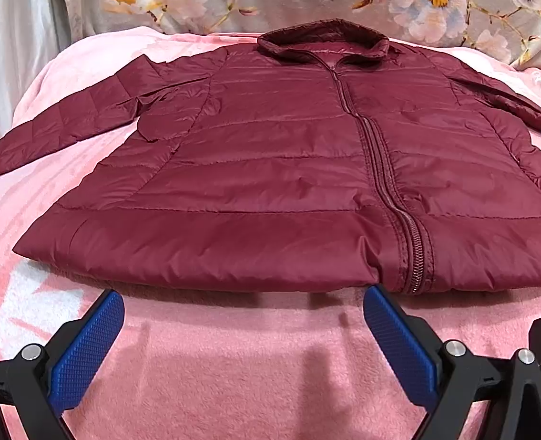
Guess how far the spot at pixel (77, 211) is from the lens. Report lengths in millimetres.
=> 179 millimetres or so.
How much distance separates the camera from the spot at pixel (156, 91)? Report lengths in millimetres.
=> That's 382 millimetres.
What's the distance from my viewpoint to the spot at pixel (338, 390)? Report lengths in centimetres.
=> Maybe 12 centimetres.
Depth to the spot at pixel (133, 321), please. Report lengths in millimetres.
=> I'd say 145 millimetres.
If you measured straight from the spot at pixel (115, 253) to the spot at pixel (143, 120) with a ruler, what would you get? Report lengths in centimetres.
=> 23 centimetres or so.
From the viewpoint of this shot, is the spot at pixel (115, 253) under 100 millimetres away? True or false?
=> false
